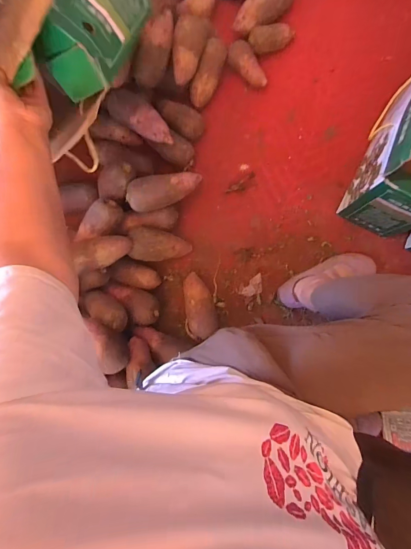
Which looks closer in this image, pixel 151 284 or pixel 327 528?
pixel 327 528

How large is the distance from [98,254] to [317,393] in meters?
0.498

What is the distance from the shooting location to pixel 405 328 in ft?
1.335

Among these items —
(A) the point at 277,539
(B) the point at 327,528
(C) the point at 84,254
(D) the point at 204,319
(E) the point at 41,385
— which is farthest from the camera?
(D) the point at 204,319

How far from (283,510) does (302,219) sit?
26.99 inches

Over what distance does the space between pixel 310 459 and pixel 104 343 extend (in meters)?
0.461

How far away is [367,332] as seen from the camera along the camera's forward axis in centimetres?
42.7

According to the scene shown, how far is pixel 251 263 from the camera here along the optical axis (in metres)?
0.817

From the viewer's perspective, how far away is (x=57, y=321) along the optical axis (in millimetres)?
243

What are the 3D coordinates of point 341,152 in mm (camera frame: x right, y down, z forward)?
(333, -300, 802)

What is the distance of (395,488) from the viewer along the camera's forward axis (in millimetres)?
511

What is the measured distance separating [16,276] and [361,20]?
3.262 feet

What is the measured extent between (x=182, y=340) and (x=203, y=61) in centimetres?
66.6

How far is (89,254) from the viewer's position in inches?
26.57

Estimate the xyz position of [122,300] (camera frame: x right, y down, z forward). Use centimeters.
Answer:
(-19.4, 6.2, 76.8)

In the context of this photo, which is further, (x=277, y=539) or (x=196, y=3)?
(x=196, y=3)

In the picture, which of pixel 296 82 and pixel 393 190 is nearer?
pixel 393 190

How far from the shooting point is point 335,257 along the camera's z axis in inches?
31.46

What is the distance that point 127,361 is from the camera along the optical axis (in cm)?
70.1

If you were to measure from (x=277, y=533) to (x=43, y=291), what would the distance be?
246 millimetres

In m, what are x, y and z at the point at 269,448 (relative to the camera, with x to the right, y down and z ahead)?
(0.053, 0.144, 0.269)

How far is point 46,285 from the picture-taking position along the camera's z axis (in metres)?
0.268

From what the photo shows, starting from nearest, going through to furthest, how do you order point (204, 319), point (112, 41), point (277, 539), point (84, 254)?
point (277, 539) < point (112, 41) < point (84, 254) < point (204, 319)
